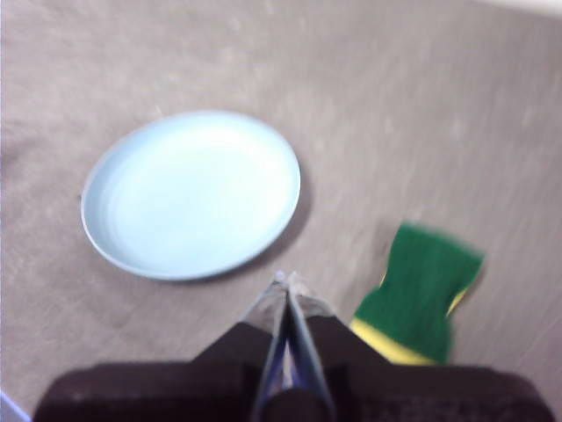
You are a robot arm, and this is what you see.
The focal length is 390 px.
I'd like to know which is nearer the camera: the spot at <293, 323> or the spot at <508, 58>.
spot at <293, 323>
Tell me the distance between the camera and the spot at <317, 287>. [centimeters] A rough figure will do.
33
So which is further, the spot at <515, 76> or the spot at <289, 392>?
spot at <515, 76>
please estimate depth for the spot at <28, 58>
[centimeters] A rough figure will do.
57
